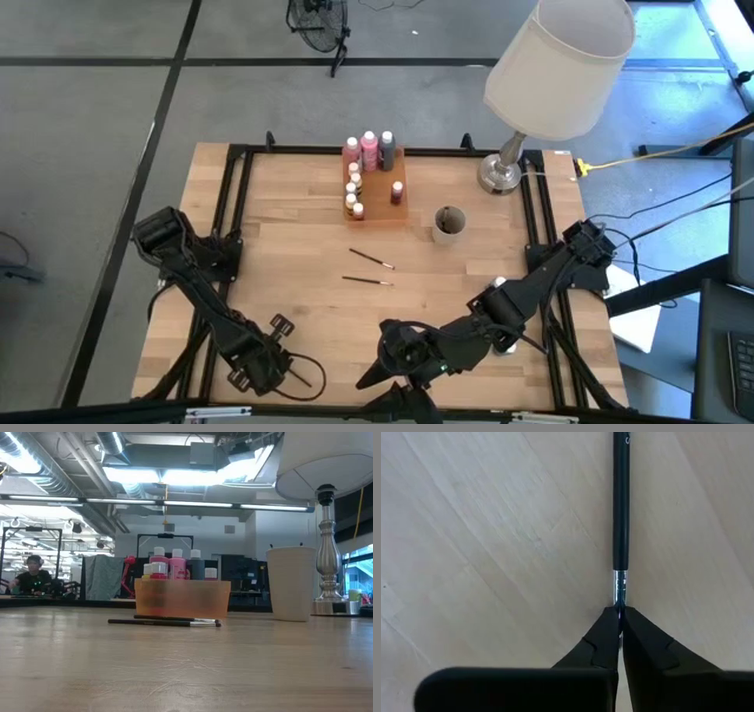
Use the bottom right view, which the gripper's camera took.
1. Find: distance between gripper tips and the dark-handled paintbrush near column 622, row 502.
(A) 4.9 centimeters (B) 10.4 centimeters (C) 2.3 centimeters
(A) 4.9 centimeters
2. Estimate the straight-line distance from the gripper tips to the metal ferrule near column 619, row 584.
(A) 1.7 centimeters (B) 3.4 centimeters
(A) 1.7 centimeters
